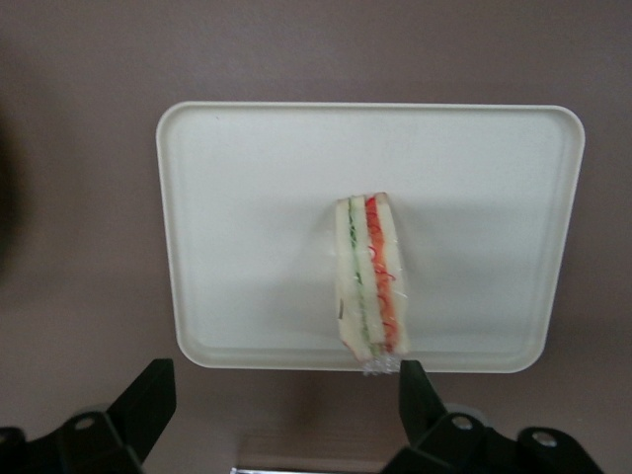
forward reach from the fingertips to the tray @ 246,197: 21.3 cm
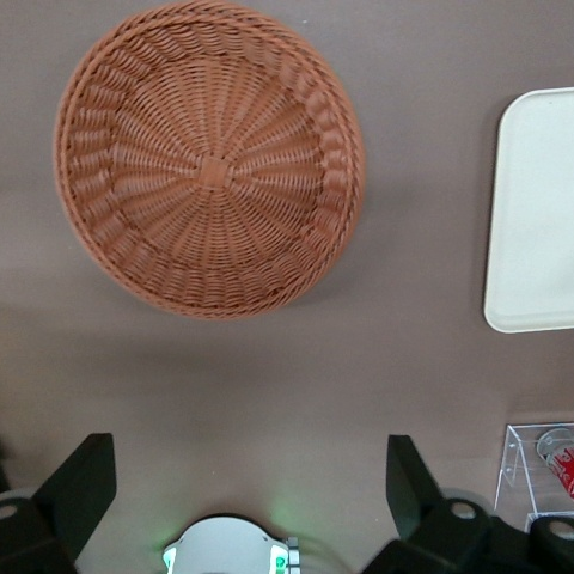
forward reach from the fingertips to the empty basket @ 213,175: 33.7 cm
